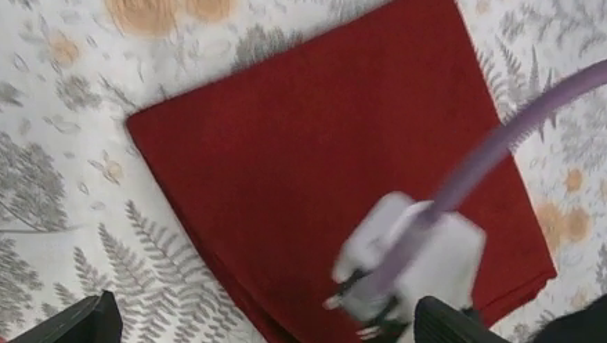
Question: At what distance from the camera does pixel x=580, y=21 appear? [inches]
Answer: 21.1 inches

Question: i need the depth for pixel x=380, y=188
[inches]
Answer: 15.9 inches

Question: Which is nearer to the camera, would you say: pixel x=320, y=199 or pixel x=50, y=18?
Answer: pixel x=50, y=18

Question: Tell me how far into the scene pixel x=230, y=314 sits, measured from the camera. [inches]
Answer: 13.7 inches

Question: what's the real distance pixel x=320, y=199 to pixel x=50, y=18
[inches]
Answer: 7.3 inches

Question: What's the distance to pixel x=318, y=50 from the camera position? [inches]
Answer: 15.2 inches

